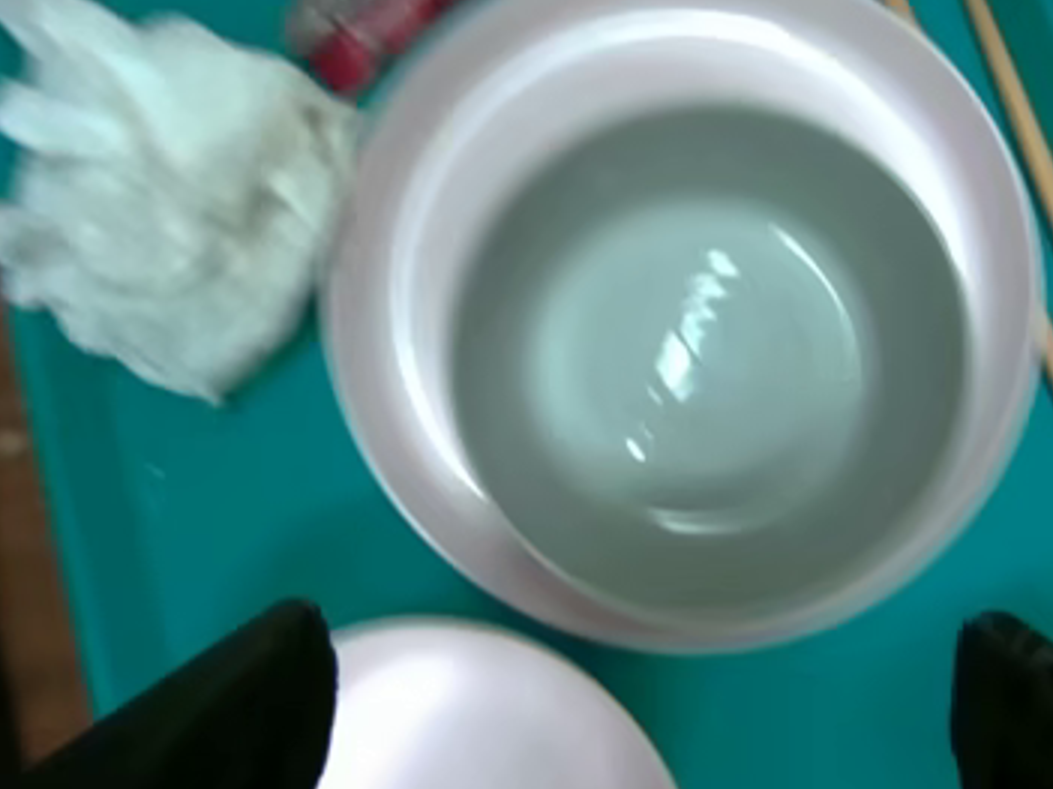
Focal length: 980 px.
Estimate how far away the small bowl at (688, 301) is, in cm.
25.4
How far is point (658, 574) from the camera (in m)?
0.231
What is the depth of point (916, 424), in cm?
23.8
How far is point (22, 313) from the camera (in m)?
0.264
